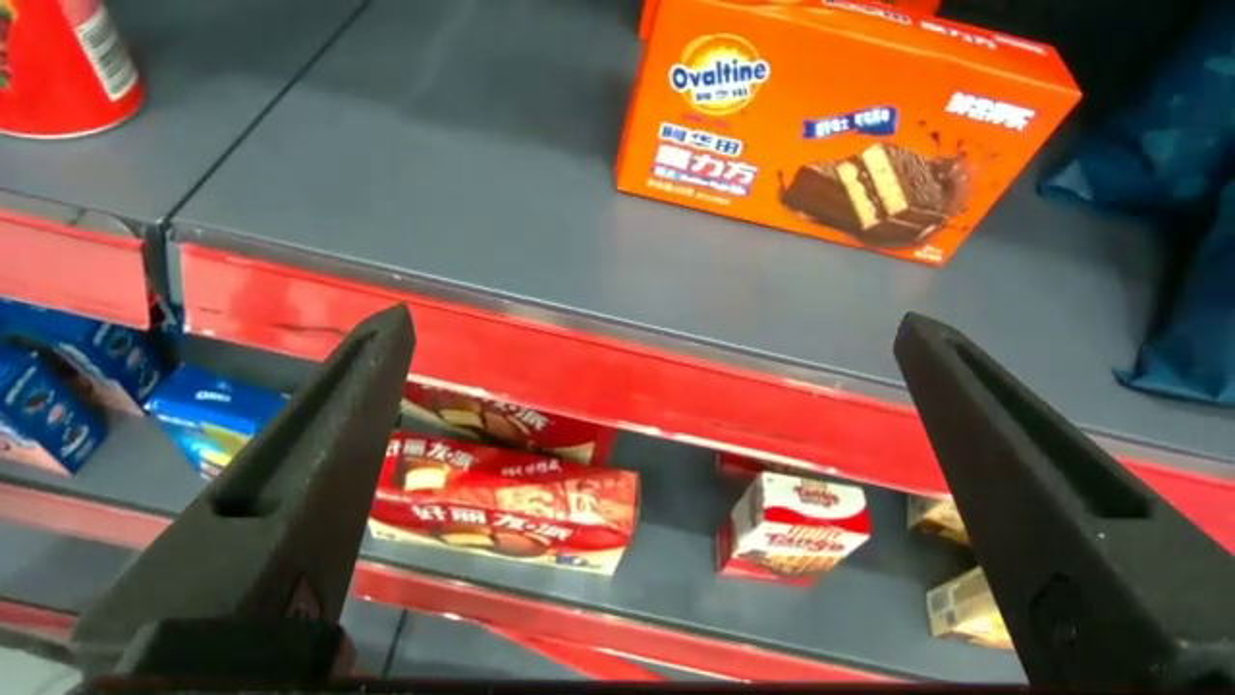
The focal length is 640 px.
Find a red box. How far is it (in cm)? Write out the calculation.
Location: (795, 528)
Edge pixels: (726, 520), (867, 540)
Span in pixels = sqrt((867 - 726)^2 + (540 - 520)^2) = 142 px
Real span: about 12.6 cm
Depth = focal length * real span / span in pixels = 640 * 12.6 / 142 = 56.8 cm
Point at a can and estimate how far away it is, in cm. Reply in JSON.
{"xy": [70, 80], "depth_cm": 26.3}
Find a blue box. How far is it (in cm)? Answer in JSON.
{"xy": [213, 412], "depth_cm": 48.9}
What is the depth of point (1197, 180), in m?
0.344
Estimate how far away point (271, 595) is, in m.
0.070
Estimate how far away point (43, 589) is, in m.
0.780
